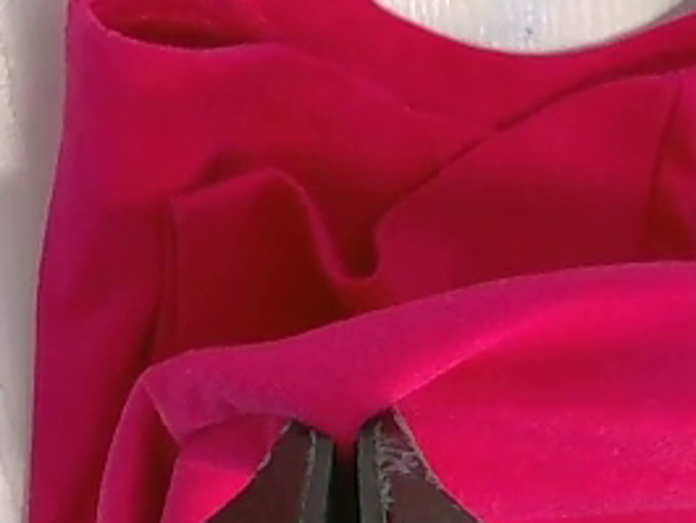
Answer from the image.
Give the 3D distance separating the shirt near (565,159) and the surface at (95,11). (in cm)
12.4 centimetres
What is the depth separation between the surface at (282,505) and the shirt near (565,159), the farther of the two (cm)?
16.3 centimetres
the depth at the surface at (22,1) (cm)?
19.8 centimetres
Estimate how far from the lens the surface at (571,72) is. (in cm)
26.3 centimetres
